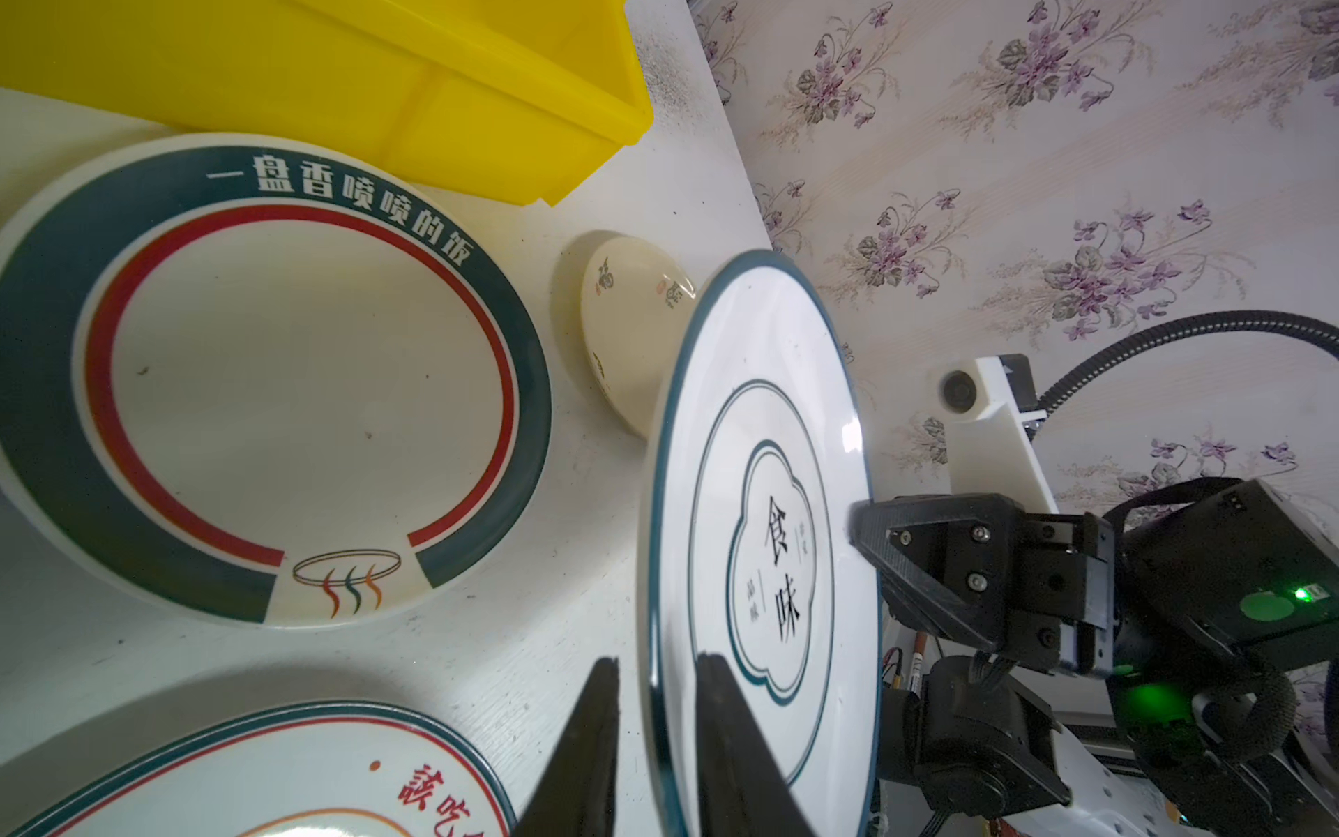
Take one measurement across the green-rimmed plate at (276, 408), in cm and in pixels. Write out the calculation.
Actual size ~ 16.8 cm
Opposite edges: (275, 138), (275, 625)
Size in the image = 625 - 138 = 487 px
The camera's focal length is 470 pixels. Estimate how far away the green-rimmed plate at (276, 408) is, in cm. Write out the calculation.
Distance from the camera = focal length * actual size / size in the image = 470 * 16.8 / 487 = 16.2 cm
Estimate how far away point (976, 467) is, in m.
0.248
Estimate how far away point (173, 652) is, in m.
0.145
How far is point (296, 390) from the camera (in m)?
0.179
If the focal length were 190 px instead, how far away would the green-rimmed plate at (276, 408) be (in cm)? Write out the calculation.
Distance from the camera = focal length * actual size / size in the image = 190 * 16.8 / 487 = 6.6 cm
